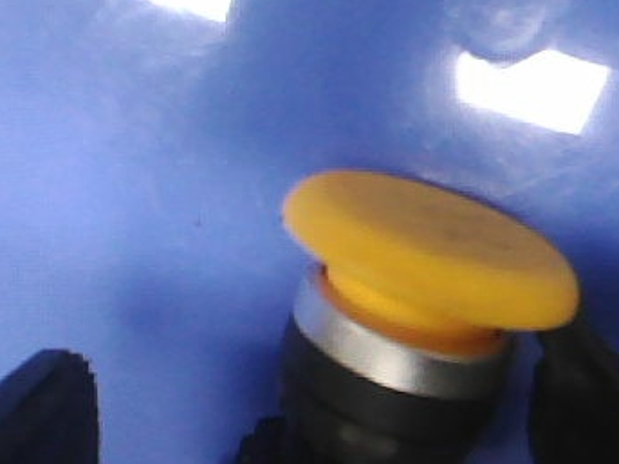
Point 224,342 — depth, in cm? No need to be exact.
14 centimeters
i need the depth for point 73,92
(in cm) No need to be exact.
13 centimeters
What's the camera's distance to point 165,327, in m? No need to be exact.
0.14 meters
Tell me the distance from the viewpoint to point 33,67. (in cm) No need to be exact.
13 centimeters
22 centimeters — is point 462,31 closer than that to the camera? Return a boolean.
true
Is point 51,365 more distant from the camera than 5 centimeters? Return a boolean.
true
